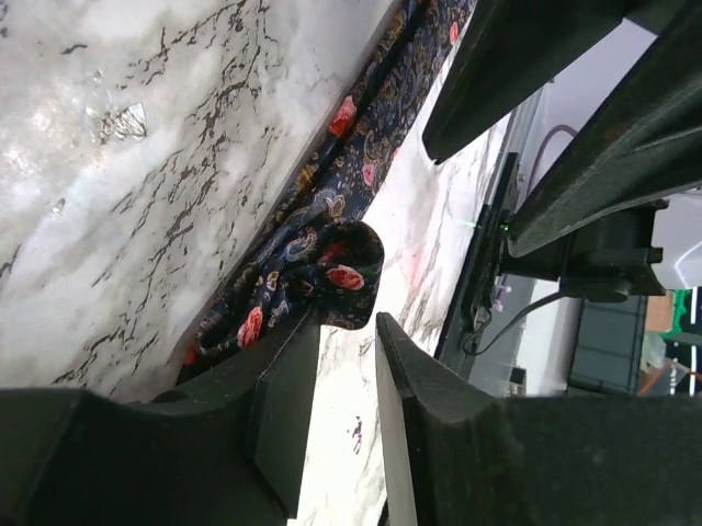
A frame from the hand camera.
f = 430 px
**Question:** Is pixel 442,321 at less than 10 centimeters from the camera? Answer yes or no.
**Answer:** no

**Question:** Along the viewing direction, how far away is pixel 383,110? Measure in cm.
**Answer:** about 16.1 centimeters

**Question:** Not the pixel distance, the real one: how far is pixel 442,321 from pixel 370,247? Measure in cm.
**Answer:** about 21.4 centimeters

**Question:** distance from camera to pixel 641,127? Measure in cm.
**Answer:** about 9.3 centimeters

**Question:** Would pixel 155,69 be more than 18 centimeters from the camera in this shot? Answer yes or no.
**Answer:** no

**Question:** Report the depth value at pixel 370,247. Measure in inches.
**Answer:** about 5.4 inches

